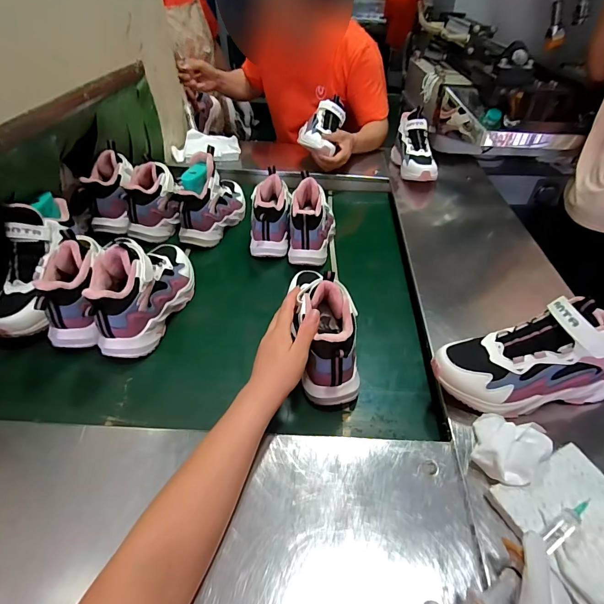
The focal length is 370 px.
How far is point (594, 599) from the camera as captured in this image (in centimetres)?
29.0

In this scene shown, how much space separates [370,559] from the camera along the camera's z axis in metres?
0.34

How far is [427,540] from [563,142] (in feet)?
3.76

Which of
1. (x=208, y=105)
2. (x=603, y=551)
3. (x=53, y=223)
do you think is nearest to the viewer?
(x=603, y=551)

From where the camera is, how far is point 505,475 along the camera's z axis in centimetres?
38.0

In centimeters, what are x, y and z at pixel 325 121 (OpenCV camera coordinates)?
(6.9, -49.2, 103.5)

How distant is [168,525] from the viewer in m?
0.31

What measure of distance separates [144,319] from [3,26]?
0.48 metres

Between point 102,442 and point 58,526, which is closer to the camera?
point 58,526

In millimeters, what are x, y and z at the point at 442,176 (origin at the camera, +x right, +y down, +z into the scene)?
(451, -394, 1163)

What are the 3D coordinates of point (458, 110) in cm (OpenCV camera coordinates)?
(43.9, -52.9, 102.3)

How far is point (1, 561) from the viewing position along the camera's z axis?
0.35m

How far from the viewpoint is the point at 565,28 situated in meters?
1.13

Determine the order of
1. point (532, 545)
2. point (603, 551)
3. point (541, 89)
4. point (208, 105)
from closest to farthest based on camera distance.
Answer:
point (532, 545), point (603, 551), point (541, 89), point (208, 105)

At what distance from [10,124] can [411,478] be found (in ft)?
2.32

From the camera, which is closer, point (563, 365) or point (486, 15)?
point (563, 365)

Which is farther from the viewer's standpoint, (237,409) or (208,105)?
(208,105)

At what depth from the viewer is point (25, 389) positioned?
531mm

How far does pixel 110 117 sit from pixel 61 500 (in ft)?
2.38

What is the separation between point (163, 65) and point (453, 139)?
815 millimetres

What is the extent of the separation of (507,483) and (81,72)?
0.96m

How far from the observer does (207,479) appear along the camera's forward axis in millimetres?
353

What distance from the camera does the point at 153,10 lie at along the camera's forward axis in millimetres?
932
